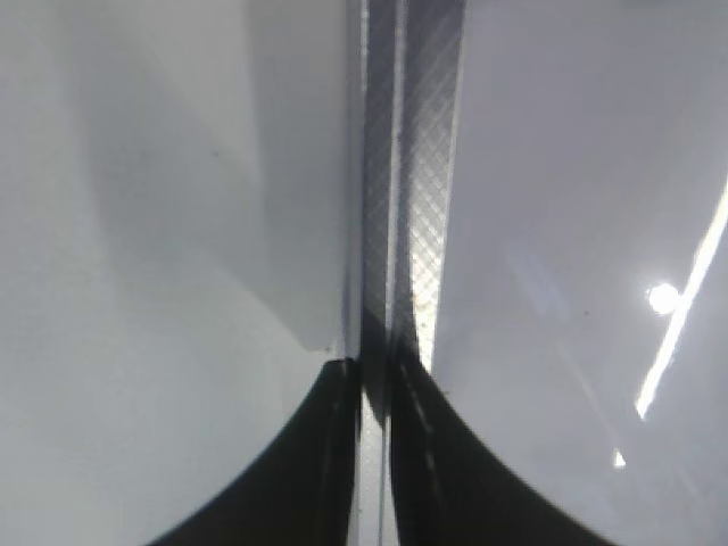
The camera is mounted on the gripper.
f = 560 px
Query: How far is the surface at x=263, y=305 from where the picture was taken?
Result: Somewhere near 12.3 centimetres.
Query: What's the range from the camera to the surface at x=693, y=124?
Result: 10.3 centimetres, roughly.
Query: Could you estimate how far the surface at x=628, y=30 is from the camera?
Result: It's roughly 9.0 centimetres from the lens.
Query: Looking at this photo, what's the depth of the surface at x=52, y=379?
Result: The camera is 13.5 centimetres from the surface at x=52, y=379.
